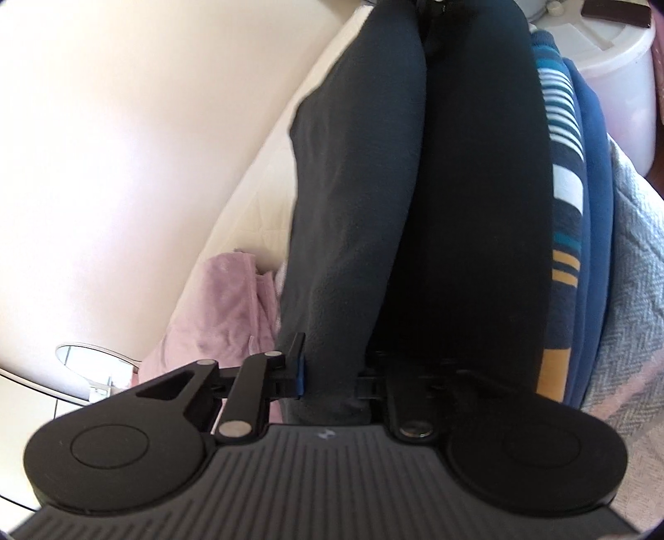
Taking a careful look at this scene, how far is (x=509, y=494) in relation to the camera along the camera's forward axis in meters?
0.04

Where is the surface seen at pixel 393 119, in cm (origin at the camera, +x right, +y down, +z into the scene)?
(2.3, -5.2, 10.0)

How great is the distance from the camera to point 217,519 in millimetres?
35

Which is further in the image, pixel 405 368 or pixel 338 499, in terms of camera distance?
pixel 405 368

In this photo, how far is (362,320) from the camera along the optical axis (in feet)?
0.31

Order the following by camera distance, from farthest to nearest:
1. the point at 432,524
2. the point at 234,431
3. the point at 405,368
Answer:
the point at 405,368
the point at 234,431
the point at 432,524

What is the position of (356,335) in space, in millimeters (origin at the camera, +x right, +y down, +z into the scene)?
(9, 22, 95)

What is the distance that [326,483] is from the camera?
0.151 feet

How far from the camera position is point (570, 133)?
3.72 inches

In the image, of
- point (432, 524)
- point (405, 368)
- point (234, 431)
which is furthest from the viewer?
point (405, 368)

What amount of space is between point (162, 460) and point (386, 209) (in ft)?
0.30

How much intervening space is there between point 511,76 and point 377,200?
0.267 feet

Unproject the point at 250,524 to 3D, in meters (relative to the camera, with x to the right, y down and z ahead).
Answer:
(-0.012, 0.041, 0.035)

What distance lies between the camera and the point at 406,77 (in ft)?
0.33

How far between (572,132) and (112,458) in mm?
186

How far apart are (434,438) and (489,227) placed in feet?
0.24

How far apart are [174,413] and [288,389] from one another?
41 mm

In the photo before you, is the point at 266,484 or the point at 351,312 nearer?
the point at 266,484

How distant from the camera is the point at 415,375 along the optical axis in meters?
0.09

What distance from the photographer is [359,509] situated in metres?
0.04

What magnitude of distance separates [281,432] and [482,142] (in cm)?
11.5

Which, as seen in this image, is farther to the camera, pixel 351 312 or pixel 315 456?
pixel 351 312

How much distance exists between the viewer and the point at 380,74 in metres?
0.10
